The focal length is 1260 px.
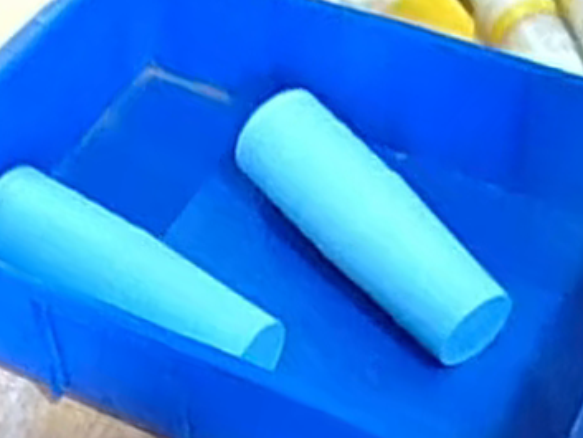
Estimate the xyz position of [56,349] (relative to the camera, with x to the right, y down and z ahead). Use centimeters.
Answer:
(-12.4, 6.9, 65.7)

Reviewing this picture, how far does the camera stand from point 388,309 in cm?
70.9

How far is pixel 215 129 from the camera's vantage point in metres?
0.831

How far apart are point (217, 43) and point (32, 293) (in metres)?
0.245

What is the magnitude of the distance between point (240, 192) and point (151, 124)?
7.4cm

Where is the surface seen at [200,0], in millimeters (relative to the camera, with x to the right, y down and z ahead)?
(-57, -136, 793)

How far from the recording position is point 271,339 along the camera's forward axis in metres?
0.667

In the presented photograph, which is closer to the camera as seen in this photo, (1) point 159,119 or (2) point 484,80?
(2) point 484,80

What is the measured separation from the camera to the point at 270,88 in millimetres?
821

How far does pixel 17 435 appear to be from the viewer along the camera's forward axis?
682mm

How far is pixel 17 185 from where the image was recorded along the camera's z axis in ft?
2.372

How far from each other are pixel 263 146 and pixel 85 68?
5.10 inches

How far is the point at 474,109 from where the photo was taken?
76.0cm

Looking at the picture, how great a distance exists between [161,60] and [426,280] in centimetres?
25.1

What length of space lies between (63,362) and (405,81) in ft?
0.897

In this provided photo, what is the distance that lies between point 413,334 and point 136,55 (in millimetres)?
267

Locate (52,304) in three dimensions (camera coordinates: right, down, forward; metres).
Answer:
(-0.122, 0.044, 0.637)

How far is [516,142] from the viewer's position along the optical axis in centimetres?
75.9

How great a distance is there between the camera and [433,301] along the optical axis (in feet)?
2.277
